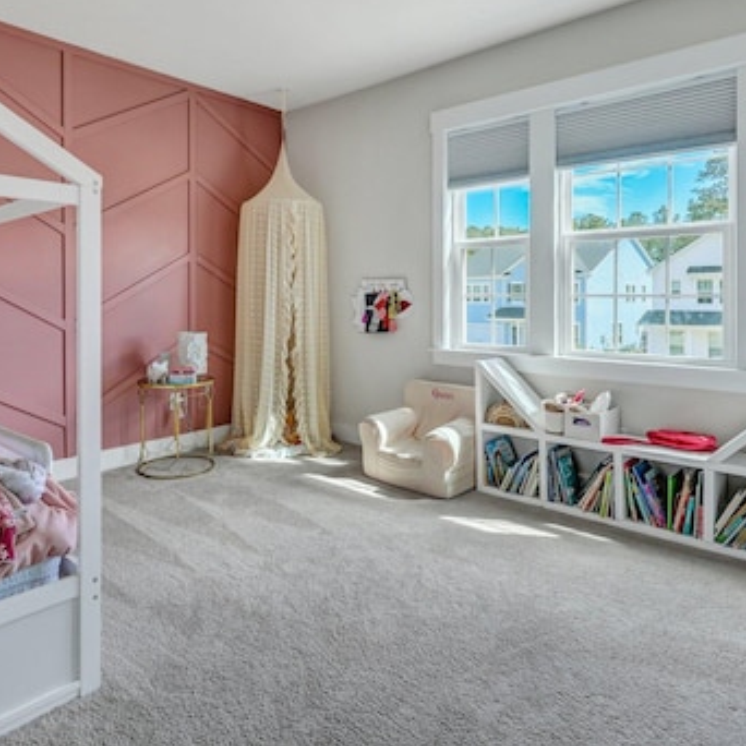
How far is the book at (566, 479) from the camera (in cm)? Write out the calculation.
Edges: (564, 446), (565, 504)
Actual size ≈ 30.5 cm
Size in pixels = √((565 - 564)² + (504 - 446)²) = 58 px
Focal length ≈ 610 px
Depth = focal length · actual size / size in pixels = 610 · 30.5 / 58 = 320.8 cm
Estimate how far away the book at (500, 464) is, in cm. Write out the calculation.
Edges: (494, 436), (499, 487)
Actual size ≈ 29.4 cm
Size in pixels = √((499 - 494)² + (487 - 436)²) = 51 px
Depth = focal length · actual size / size in pixels = 610 · 29.4 / 51 = 351.6 cm
